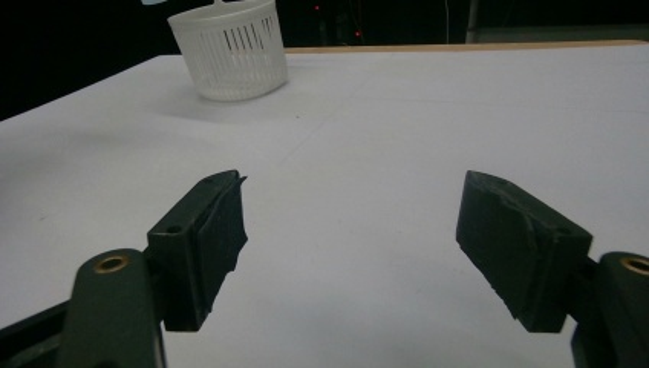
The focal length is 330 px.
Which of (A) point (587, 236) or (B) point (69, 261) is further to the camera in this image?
(B) point (69, 261)

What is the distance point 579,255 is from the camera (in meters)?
0.067

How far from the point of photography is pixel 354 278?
172 mm

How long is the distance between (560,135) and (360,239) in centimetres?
17.5

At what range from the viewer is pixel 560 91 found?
29.3 cm

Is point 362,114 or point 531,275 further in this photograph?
point 362,114

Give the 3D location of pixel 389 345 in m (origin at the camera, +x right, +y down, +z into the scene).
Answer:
(0.028, 0.069, 0.142)

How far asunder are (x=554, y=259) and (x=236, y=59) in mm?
359

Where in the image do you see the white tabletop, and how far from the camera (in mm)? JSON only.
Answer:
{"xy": [368, 138], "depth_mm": 280}

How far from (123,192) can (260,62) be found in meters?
0.200

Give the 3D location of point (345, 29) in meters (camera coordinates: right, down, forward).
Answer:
(0.124, -0.896, 1.936)

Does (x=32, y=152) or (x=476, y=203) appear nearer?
(x=476, y=203)

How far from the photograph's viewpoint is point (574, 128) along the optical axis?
0.814ft

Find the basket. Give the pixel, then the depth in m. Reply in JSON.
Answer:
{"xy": [230, 49], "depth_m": 0.354}

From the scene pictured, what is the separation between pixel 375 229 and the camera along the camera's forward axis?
19.8 centimetres

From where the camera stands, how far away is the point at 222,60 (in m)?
0.364

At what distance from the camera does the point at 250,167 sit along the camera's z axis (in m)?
0.272

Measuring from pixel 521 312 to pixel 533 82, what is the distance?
0.309 meters

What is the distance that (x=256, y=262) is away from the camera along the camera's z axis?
0.191m
